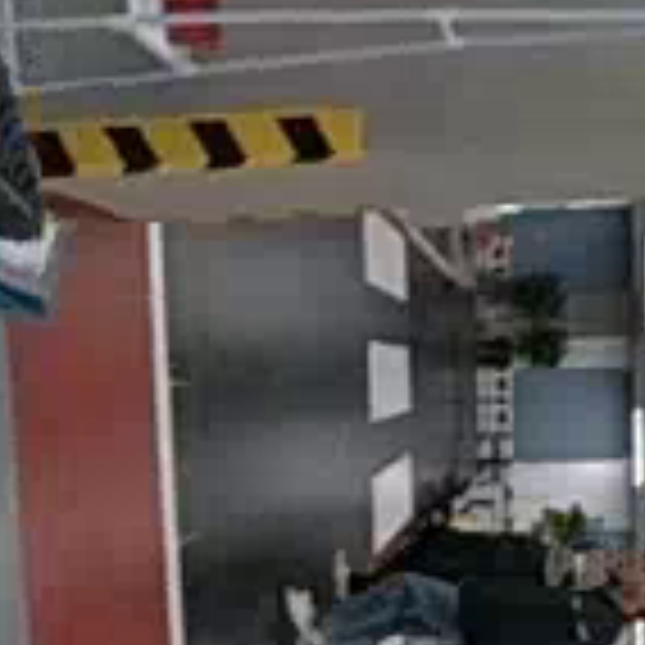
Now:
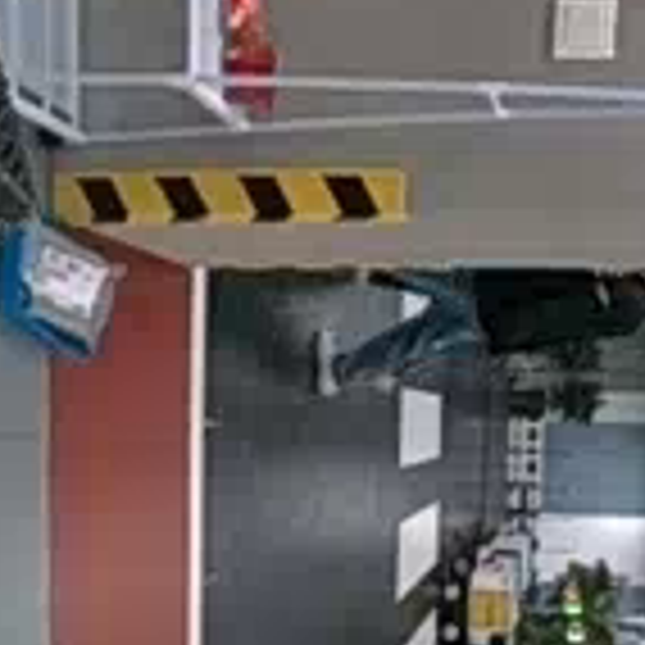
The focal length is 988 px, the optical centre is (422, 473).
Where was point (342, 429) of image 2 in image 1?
[311, 384]
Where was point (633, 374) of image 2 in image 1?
[597, 319]
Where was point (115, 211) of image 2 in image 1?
[62, 164]
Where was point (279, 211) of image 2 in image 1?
[232, 156]
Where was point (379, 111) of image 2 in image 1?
[328, 47]
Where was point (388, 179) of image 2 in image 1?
[342, 117]
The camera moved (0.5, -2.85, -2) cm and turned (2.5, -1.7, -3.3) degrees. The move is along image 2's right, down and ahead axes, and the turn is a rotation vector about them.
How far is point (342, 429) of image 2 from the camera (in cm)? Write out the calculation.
Same point in image 1: (311, 384)
Lens distortion: small
Without the rotation = (311, 384) rotated by (-2.5, 1.7, 3.3) degrees = (345, 422)
Shift in y = 422 - 429 = -7 px, too small to triangulate
Estimated depth ~ 520.8 cm
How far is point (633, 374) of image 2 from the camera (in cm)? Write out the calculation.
Same point in image 1: (597, 319)
Lens distortion: small
Without the rotation = (597, 319) rotated by (-2.5, 1.7, 3.3) degrees = (634, 373)
Shift in x = 634 - 633 = 1 px, too small to triangulate
Estimated depth ~ 1357.4 cm
